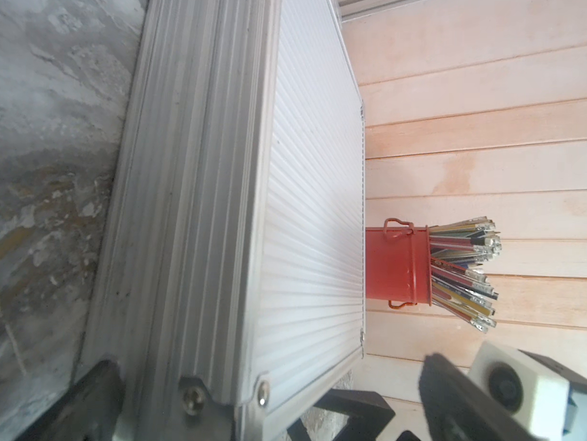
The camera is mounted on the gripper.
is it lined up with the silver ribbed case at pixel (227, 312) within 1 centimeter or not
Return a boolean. false
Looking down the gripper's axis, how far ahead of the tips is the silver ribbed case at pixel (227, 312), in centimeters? around 0.5 centimeters
